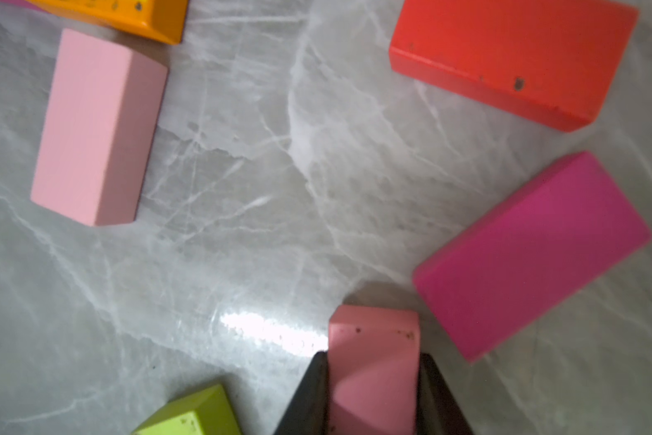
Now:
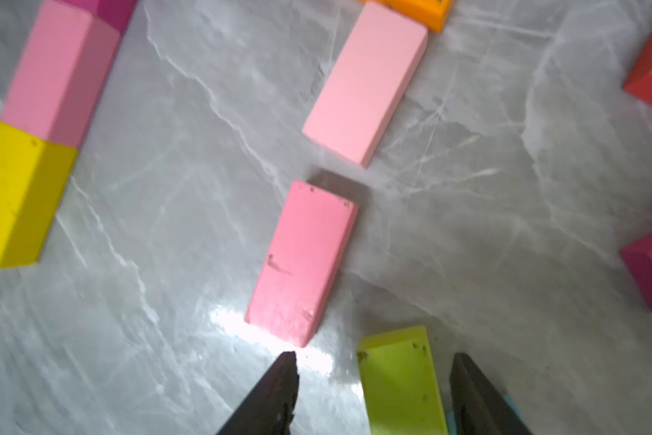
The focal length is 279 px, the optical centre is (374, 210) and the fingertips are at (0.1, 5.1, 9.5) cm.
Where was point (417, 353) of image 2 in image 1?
[187, 429]
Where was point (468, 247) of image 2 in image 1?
[252, 291]
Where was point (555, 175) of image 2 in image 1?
[332, 192]
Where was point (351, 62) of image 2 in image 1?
[62, 109]
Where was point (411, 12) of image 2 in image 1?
[124, 28]
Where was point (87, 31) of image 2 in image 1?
out of view
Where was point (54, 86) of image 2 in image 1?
out of view
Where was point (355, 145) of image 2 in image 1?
[84, 207]
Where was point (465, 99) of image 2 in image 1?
[222, 118]
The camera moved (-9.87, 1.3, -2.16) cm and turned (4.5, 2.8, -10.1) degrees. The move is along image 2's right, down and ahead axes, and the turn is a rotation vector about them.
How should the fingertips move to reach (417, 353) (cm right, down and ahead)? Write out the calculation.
In image 1: (187, 429)
Lens distortion: small
Corrected for the turn = (187, 429) rotated by (-4.5, -2.8, 10.1) degrees = (111, 434)
Disparity in x = 111 − 417 = -306 px
Pixels from centre = 111 − 374 = -263 px
Depth = (focal length × move right − pixels from centre × move ahead) ÷ disparity = (279 × (-9.87) − (-263) × (-2.16)) ÷ (-306) = (-2753.73 − 568.08) ÷ (-306) = -3321.81 ÷ (-306) = 10.9 cm
Right of the camera ≈ 1.7 cm
Down from the camera ≈ 5.2 cm
From the fingertips = (right, down, depth) − fingertips = (1.7, 5.2, 10.9) − (0.1, 5.1, 9.5) = (1.6, 0.1, 1.4) cm
Between the fingers? maybe
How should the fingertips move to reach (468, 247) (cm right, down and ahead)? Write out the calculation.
In image 1: (252, 291)
Lens distortion: small
Corrected for the turn = (252, 291) rotated by (-4.5, -2.8, 10.1) degrees = (217, 292)
Disparity in x = 217 − 468 = -251 px
Pixels from centre = 217 − 374 = -157 px
Depth = (focal length × move right − pixels from centre × move ahead) ÷ disparity = (279 × (-9.87) − (-157) × (-2.16)) ÷ (-251) = (-2753.73 − 339.12) ÷ (-251) = -3092.85 ÷ (-251) = 12.3 cm
Right of the camera = (x − centre x) × depth ÷ focal length = (468 − 374) × 12.3 ÷ 279 = 4.1 cm
Down from the camera = (y − centre y) × depth ÷ focal length = (247 − 210) × 12.3 ÷ 279 = 1.6 cm
From the fingertips = (right, down, depth) − fingertips = (4.1, 1.6, 12.3) − (0.1, 5.1, 9.5) = (4.0, -3.5, 2.8) cm
Between the fingers? no
